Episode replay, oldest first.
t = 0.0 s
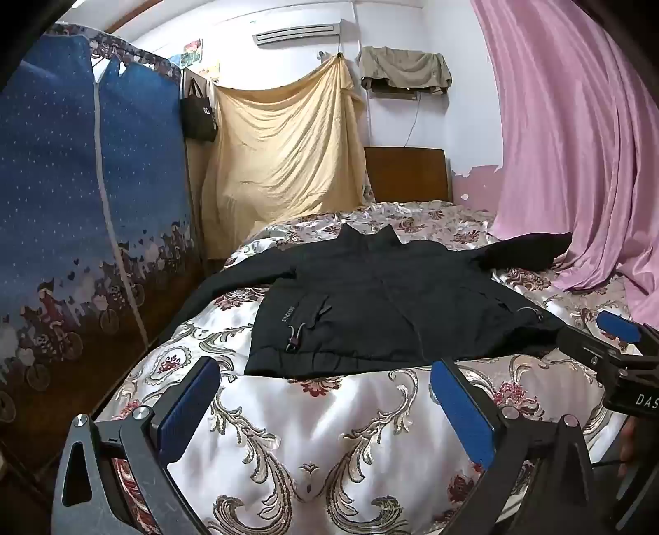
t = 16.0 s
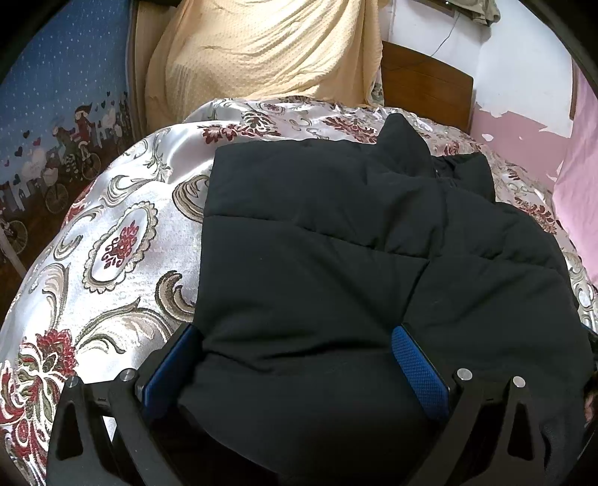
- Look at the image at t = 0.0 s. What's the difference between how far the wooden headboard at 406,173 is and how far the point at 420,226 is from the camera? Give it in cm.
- 70.5 centimeters
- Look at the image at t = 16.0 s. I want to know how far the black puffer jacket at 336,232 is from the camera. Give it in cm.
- 14.1 centimeters
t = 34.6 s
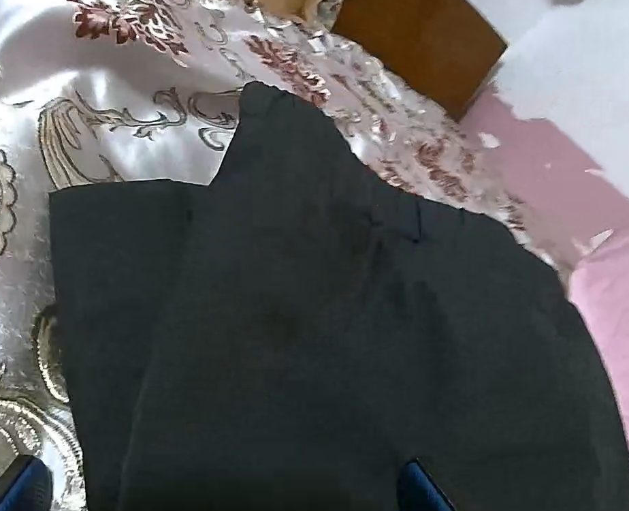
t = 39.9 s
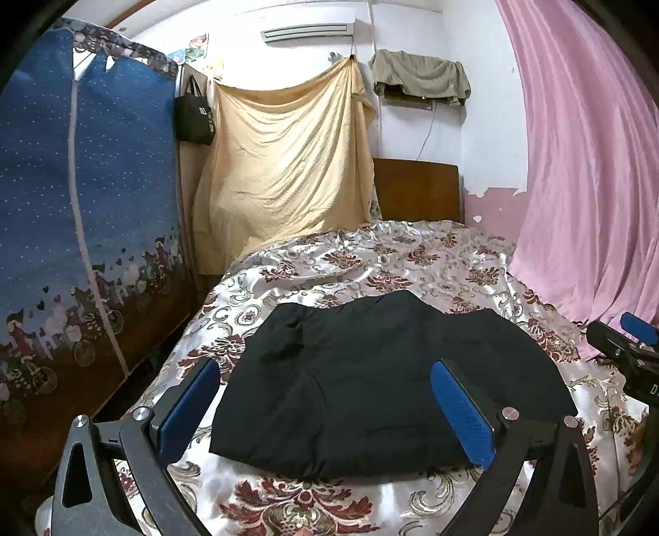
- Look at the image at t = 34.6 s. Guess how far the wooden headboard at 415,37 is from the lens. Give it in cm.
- 139.7 centimeters
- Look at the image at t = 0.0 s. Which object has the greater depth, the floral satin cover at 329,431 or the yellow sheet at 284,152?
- the yellow sheet
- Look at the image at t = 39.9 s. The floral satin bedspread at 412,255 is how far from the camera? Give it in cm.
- 101.1 centimeters
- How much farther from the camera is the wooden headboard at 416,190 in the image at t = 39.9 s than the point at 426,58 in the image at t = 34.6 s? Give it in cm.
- 27.0 centimeters
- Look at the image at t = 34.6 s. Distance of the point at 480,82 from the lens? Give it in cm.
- 158.3 centimeters
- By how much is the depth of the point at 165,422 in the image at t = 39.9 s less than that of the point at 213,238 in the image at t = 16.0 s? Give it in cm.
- 6.9 centimeters
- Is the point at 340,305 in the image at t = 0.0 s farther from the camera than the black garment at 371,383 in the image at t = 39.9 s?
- yes
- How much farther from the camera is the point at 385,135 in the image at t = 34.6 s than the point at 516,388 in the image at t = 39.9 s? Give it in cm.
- 33.1 centimeters
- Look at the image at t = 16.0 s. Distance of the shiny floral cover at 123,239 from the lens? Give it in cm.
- 13.4 centimeters
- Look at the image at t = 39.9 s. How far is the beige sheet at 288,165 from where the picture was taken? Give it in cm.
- 143.2 centimeters
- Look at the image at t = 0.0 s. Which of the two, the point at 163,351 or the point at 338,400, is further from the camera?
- the point at 163,351
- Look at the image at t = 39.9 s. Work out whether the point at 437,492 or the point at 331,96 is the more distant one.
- the point at 331,96
